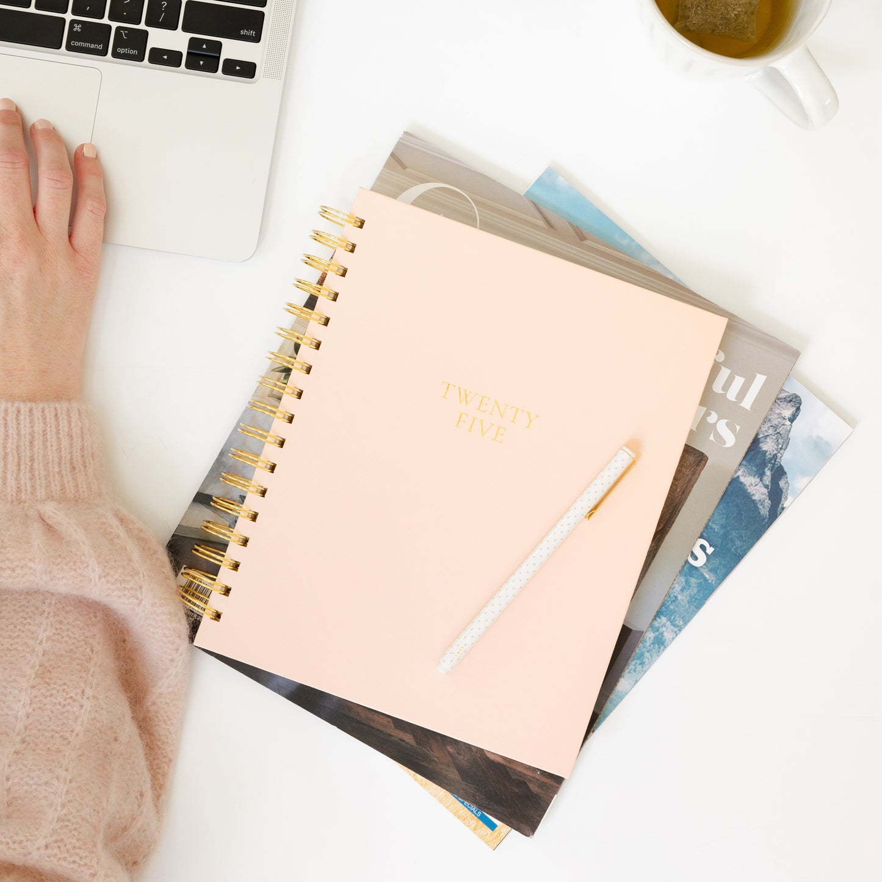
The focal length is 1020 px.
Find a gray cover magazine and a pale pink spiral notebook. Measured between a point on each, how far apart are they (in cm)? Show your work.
Gray cover magazine: at (697, 463), depth ≈ 50.5 cm
Pale pink spiral notebook: at (465, 481), depth ≈ 48.7 cm
Gap across the image ≈ 11.6 cm
Depth gap = 50.5 − 48.7 = 1.8 cm
Total distance = √(gap across the image² + depth gap²) = √(11.6² + 1.8²) = 11.7 cm
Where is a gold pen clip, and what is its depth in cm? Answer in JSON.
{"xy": [612, 485], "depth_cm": 48.4}
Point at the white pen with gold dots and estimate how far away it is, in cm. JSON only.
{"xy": [538, 557], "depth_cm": 48.4}
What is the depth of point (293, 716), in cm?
51.5
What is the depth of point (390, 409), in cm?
48.7
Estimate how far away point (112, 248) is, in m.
0.511
